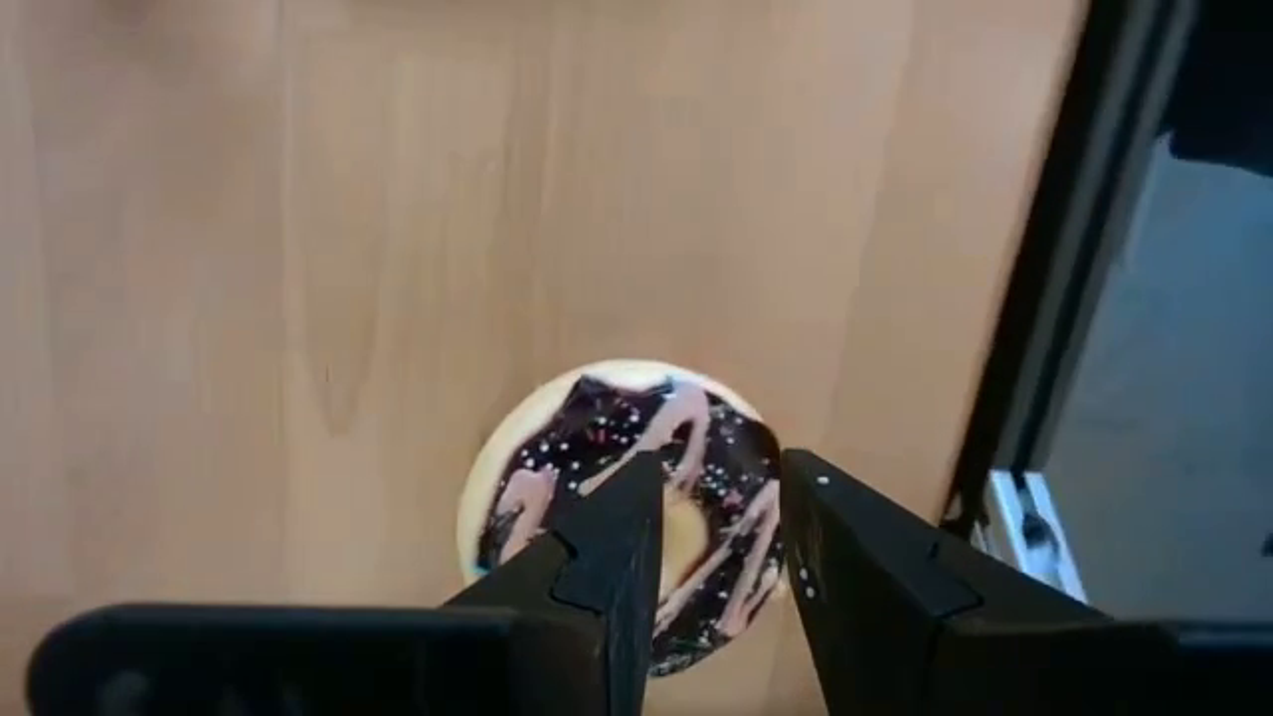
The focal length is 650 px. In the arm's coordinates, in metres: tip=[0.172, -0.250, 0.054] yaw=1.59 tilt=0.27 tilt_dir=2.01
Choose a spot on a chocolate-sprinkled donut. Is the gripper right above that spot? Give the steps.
Chocolate-sprinkled donut: pixel (621, 422)
Where the gripper would land: (638, 400)
Error right in the image: about -0.005 m
Error up in the image: about -0.005 m
Image right, in the arm's axes = (cos(yaw), sin(yaw)) = (cos(1.59), sin(1.59)) = (-0.019, 1.000)
Image up, in the arm's axes = (-sin(yaw), cos(yaw)) = (-1.000, -0.019)
Move = error right * image right + error up * image up = -0.005 * (-0.019, 1.000) + (-0.005) * (-1.000, -0.019) = (0.005, -0.005) m
Goal = tip + move = (0.172, -0.250) + (0.005, -0.005) = (0.177, -0.255) m
Distance to move = sqrt(0.005^2 + (-0.005)^2) = 0.007 m
Lined up (within 0.02 m)? 0.007 < 0.02, so yes
